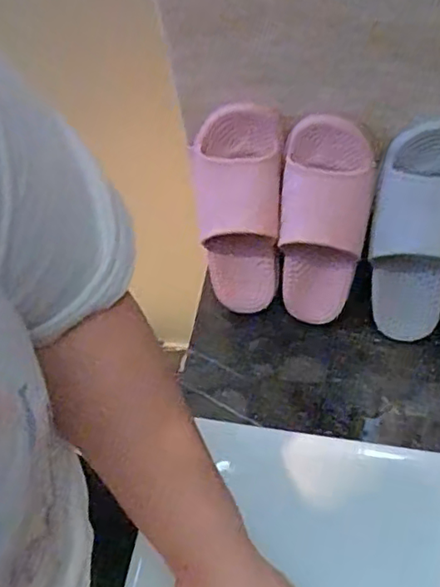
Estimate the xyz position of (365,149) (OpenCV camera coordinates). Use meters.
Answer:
(0.157, -0.154, 0.633)

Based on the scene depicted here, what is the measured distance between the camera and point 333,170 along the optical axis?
2.130 ft

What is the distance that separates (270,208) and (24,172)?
1.255 feet

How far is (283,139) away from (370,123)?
3.67 inches

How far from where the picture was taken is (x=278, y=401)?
0.758m

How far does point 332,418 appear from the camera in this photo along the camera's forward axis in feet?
2.433

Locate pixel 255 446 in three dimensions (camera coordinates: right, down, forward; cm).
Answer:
(3.7, 15.6, 58.3)

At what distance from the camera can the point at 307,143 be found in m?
0.640

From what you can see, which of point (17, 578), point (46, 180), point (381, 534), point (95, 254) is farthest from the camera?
point (381, 534)

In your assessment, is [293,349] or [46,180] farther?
[293,349]

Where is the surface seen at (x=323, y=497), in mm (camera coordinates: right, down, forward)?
(105, 206, 570)

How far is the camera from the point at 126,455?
1.242 ft

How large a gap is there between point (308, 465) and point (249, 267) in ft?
0.857

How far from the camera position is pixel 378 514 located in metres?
0.550

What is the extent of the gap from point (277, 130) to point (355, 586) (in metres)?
0.476

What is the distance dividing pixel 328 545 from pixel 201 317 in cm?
34.2

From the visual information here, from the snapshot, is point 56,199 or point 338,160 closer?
point 56,199

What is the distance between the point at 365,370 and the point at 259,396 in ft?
0.472

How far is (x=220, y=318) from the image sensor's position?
0.787m

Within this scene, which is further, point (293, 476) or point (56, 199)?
point (293, 476)

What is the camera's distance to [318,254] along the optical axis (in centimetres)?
68.0

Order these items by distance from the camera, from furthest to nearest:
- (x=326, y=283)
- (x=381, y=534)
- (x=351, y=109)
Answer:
(x=326, y=283), (x=351, y=109), (x=381, y=534)

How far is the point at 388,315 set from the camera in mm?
734
